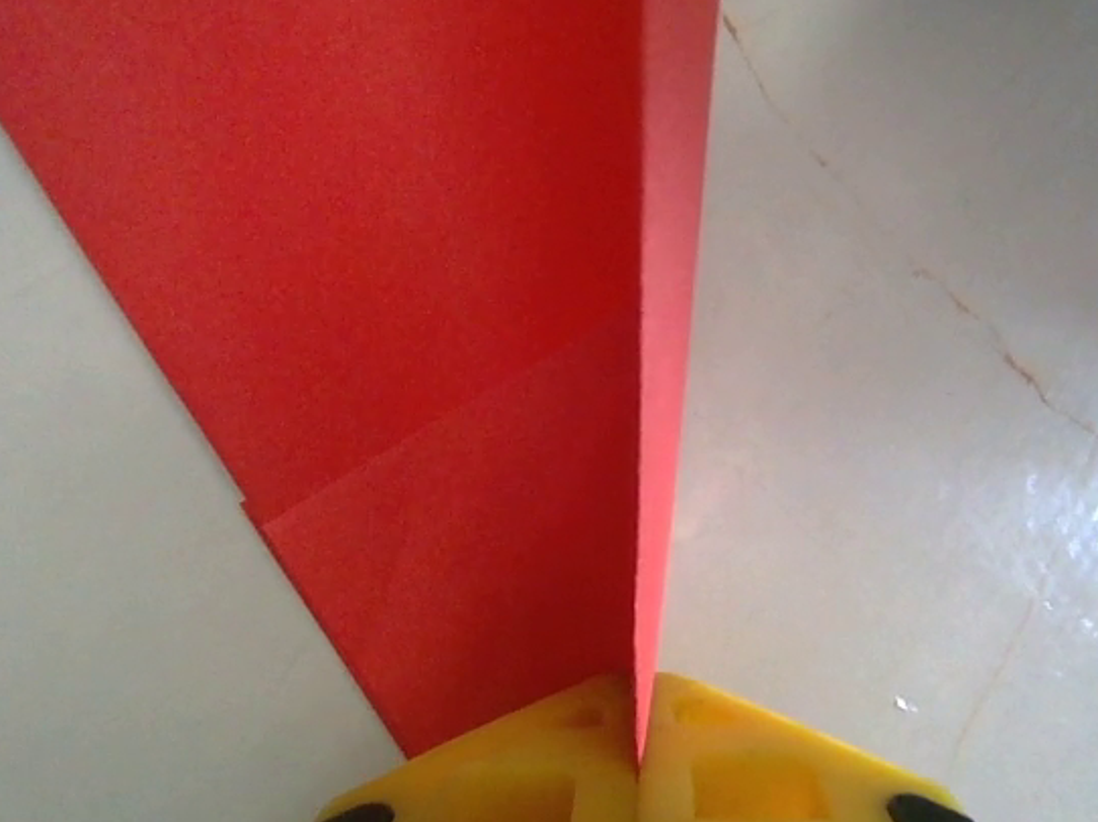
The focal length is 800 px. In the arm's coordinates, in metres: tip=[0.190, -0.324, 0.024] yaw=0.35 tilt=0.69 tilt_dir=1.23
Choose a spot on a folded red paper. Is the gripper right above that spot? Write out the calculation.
Folded red paper: at (464, 300)
Where the gripper would land: (604, 696)
Gap right in the image ≈ -0.020 m
Gap up in the image ≈ 0.049 m
Image right, in the arm's axes = (cos(yaw), sin(yaw)) = (cos(0.35), sin(0.35)) = (0.939, 0.343)
Image up, in the arm's axes = (-sin(yaw), cos(yaw)) = (-0.343, 0.939)
Move = gap right × image right + gap up × image up = -0.020 × (0.939, 0.343) + 0.049 × (-0.343, 0.939) = (-0.036, 0.039) m
Goal = tip + move = (0.190, -0.324) + (-0.036, 0.039) = (0.154, -0.285) m
Length of the move = √((-0.036)² + 0.039²) = 0.053 m
Lined up (within 0.02 m)? 0.053 ≥ 0.02, so no
